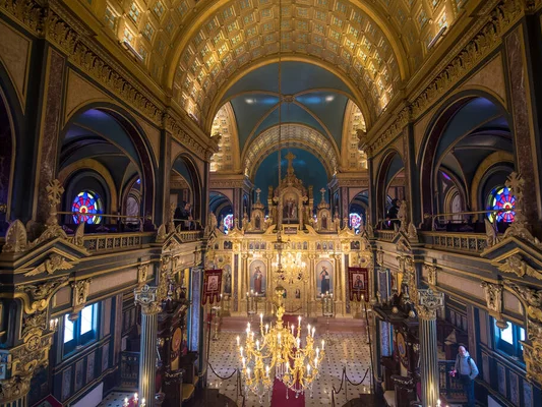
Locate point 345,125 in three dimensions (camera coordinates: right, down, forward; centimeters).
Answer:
(547, -569, 2047)

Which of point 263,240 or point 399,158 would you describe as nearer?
point 399,158

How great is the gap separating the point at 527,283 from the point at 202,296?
11.7 m

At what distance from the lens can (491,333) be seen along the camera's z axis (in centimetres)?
1085

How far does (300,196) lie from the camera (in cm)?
2202

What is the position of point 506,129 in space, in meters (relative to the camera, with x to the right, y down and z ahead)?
(9.08, -2.83, 10.52)

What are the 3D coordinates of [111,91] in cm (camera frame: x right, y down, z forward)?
(-404, -285, 731)

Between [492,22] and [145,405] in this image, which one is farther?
[145,405]

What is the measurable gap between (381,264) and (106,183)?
52.8 ft

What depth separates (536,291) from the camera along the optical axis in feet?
13.4

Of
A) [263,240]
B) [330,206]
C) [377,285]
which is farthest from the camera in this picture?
[330,206]

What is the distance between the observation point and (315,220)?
22726mm

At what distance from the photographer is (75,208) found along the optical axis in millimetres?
15753

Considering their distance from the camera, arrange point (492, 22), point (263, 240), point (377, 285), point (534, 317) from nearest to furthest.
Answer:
1. point (534, 317)
2. point (492, 22)
3. point (377, 285)
4. point (263, 240)

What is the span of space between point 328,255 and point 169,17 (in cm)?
1664

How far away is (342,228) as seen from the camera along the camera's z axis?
21657 millimetres

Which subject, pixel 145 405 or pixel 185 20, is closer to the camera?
pixel 145 405

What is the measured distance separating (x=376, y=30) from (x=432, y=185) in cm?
604

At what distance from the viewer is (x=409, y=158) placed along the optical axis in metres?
8.78

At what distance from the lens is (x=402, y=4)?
8.61 meters

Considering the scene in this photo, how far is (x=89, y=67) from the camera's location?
650cm

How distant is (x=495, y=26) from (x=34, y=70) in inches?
334

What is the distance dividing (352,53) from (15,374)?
14126 mm
